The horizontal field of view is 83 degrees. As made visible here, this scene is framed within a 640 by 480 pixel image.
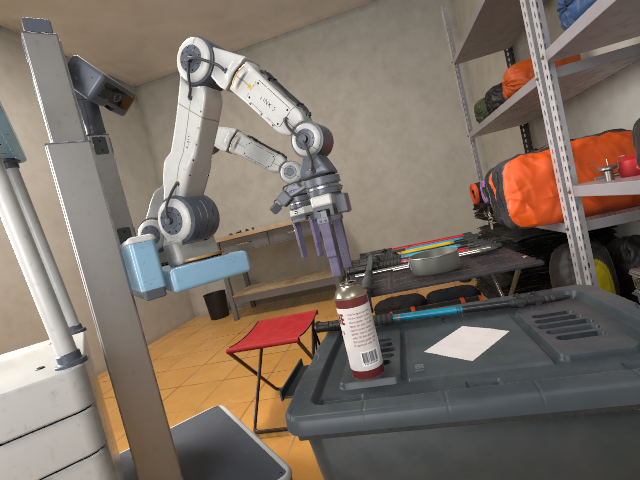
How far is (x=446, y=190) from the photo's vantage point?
354.7 cm

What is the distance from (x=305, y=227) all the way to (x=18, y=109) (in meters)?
2.328

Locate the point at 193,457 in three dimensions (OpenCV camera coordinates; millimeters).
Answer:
(-344, 592, 980)

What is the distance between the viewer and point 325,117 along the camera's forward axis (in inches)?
145.24

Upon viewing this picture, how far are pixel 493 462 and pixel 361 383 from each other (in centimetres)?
23.8

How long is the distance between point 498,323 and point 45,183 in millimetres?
3173

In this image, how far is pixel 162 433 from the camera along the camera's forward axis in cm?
76.9

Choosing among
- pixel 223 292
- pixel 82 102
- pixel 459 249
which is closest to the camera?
pixel 82 102

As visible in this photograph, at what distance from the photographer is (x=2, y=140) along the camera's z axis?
842 mm

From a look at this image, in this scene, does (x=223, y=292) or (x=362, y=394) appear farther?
(x=223, y=292)

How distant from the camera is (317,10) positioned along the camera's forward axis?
3.421m

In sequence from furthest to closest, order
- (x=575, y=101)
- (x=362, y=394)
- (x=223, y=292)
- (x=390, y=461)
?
1. (x=223, y=292)
2. (x=575, y=101)
3. (x=362, y=394)
4. (x=390, y=461)

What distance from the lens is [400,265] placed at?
1.321m

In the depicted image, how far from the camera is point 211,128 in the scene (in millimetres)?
776

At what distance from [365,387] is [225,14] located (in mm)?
3462

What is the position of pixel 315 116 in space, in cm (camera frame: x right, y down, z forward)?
(-4.6, -127.2, 370.6)

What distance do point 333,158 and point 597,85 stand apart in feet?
7.849

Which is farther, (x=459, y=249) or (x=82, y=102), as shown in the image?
(x=459, y=249)

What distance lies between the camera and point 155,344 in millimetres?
3334

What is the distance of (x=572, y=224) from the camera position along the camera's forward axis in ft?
4.351

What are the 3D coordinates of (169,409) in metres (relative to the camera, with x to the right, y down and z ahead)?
(-0.775, 0.873, 1.854)

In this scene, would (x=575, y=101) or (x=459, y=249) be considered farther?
(x=575, y=101)

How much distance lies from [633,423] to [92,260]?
3.126 ft
